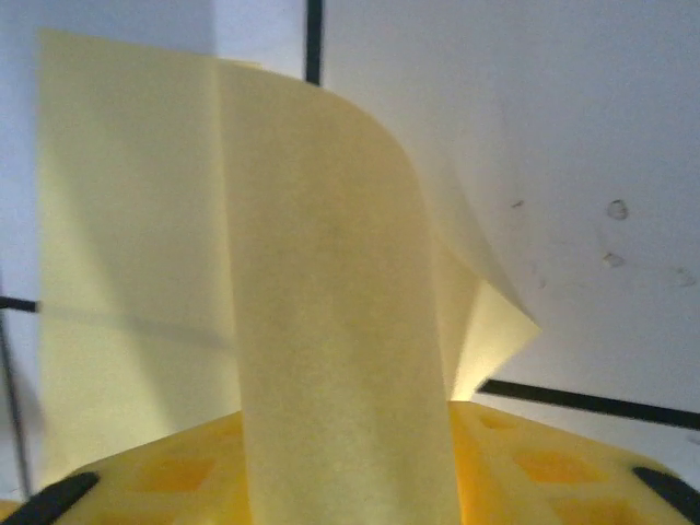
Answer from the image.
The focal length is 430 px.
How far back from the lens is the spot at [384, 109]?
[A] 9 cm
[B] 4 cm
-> A
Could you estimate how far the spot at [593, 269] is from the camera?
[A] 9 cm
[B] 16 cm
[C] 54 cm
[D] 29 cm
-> A
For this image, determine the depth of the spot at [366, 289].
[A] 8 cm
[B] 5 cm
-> A
